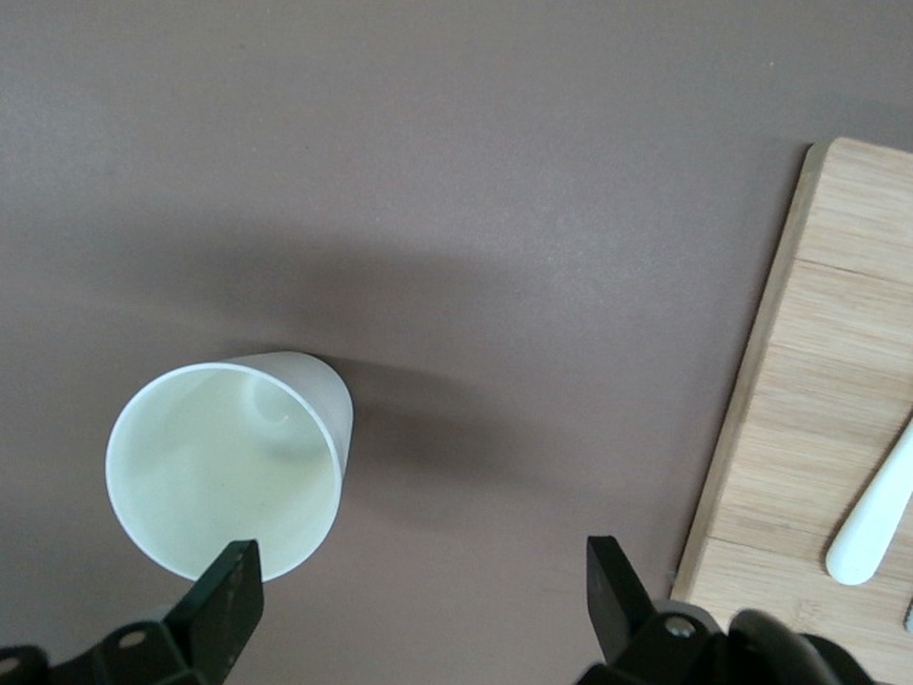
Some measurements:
To set a cup down right next to the wooden cutting board at (813, 415), which side of the image should it go on, right or left?
right
In a selfie-style mirrored version of this photo, is the wooden cutting board at (813, 415) on the right side?
no
